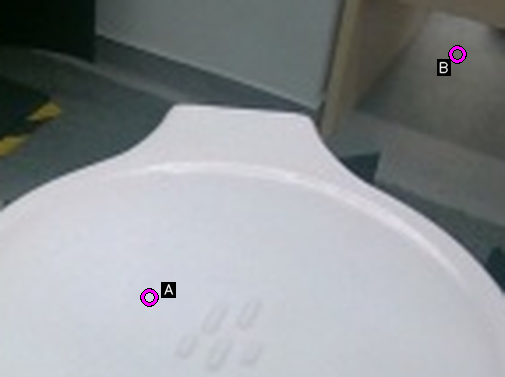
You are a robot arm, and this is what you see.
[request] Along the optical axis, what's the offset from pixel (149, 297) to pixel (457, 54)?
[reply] 2.11 m
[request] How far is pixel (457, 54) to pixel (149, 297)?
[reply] 2.21 m
